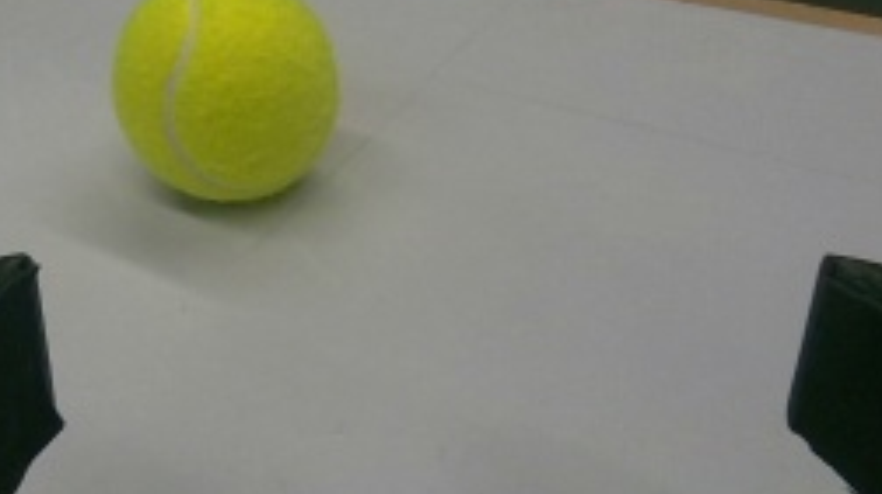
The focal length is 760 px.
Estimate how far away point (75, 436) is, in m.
0.167
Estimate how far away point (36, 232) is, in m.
0.223
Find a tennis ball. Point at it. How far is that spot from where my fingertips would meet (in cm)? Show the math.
Where the fingertips would meet: at (416, 303), depth: about 11.2 cm
Tennis ball: at (225, 57), depth: about 19.5 cm
Forward = object depth - fingertip depth = 19.5 - 11.2 = 8.3 cm
Right of the fingertips: about -4.2 cm
Down from the fingertips: about -5.8 cm
Straight-line distance = sqrt(forward^2 + right^2 + down^2) = sqrt(8.3^2 + (-4.2)^2 + (-5.8)^2) = 11.0 cm
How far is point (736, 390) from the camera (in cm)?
18.6
